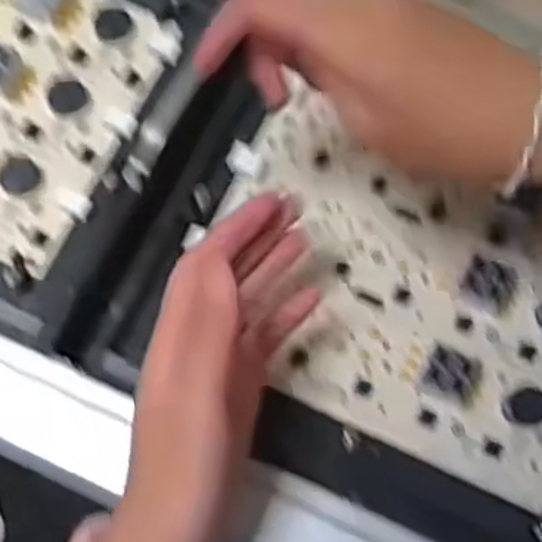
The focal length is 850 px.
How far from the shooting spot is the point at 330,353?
1.424ft

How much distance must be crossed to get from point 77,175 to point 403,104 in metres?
0.205

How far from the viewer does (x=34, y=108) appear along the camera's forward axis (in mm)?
464

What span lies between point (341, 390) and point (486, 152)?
0.161 metres

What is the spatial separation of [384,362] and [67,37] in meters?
0.254

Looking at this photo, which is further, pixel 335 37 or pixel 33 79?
pixel 33 79

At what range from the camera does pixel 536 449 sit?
0.427m

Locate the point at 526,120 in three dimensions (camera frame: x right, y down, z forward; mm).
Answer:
(90, -53, 302)

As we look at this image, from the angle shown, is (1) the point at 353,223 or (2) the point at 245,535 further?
(1) the point at 353,223

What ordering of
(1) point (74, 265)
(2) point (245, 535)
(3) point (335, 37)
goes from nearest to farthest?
(3) point (335, 37) < (2) point (245, 535) < (1) point (74, 265)

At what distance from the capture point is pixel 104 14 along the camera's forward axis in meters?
0.479

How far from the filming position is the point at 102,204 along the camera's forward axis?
0.445 meters

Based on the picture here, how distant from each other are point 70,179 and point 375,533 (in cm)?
23.7

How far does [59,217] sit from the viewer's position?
1.452 ft

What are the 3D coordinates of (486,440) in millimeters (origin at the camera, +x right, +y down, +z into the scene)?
(106, 84, 427)

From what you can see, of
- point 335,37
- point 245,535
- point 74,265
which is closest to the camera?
point 335,37

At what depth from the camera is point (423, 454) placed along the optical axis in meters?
0.424

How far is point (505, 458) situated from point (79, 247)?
0.241 metres

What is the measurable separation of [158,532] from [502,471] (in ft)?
0.629

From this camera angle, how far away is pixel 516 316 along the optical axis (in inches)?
17.53

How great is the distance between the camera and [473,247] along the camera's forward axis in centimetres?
45.0

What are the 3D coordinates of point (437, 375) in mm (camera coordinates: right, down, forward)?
(81, 51, 417)

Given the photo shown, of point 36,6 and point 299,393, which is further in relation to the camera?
point 36,6
